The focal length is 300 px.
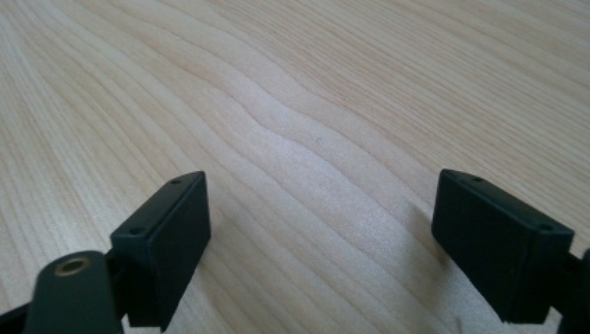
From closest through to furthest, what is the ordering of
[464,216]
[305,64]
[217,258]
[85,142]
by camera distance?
[464,216] → [217,258] → [85,142] → [305,64]

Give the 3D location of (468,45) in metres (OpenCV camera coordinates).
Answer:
(0.086, -0.060, 0.149)

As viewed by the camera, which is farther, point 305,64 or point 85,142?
point 305,64

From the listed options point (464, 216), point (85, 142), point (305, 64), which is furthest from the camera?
point (305, 64)

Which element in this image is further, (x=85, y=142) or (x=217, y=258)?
(x=85, y=142)

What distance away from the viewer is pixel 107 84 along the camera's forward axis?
0.136 metres

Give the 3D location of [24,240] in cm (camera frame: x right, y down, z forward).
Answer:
(-9.1, 2.5, 10.1)

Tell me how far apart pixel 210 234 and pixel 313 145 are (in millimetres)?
51

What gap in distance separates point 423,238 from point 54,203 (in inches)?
5.12

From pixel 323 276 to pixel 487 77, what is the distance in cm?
11.8

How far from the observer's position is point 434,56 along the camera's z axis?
14.5cm

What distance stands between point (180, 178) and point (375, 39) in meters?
0.118

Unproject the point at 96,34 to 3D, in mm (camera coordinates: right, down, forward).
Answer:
(-100, -67, 152)

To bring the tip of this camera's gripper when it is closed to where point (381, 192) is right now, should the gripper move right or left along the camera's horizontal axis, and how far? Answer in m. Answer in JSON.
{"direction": "right", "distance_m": 0.023}

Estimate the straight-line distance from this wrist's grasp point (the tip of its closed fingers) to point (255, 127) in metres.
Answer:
0.036

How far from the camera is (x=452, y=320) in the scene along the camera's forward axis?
0.090 meters

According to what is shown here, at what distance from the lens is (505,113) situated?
128 mm

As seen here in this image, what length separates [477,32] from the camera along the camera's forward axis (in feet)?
0.503

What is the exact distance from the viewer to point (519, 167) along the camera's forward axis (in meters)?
0.115

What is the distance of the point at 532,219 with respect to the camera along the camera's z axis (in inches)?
2.36

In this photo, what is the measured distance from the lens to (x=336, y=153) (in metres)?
0.118

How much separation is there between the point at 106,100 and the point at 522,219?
151 millimetres

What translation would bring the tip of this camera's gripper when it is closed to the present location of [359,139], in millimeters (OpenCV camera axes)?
(17, -17, 9)

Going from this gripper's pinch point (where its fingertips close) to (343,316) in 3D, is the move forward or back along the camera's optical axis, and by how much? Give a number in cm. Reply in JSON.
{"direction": "back", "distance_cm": 2.2}

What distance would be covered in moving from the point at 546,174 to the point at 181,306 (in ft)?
0.451

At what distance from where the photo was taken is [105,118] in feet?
0.414

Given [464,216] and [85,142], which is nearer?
[464,216]
